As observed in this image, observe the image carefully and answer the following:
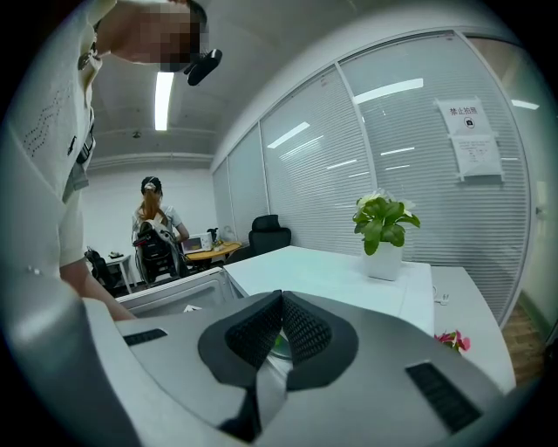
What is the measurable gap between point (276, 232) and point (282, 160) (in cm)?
78.7

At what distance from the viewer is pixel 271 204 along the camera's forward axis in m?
1.583

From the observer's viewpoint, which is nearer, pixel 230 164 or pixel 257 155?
pixel 257 155

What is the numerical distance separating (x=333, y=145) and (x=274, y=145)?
2.452ft

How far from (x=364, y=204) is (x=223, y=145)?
309.3cm

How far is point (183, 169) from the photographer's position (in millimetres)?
2904

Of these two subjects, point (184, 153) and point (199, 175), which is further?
point (199, 175)

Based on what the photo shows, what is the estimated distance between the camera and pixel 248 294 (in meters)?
0.216

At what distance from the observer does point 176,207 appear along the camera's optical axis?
2836 millimetres

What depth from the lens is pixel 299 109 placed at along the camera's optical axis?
42.08 inches

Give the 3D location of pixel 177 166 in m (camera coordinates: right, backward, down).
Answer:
(-2.733, -2.802, -1.548)

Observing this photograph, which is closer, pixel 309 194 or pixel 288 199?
pixel 309 194

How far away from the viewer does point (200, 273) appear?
334 millimetres

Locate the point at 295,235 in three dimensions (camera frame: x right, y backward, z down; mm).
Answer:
(153, -1370, 111)

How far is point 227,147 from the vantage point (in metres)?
2.308

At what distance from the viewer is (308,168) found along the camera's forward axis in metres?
1.132

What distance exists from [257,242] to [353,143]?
132.6 centimetres

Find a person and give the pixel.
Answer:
[151,208]
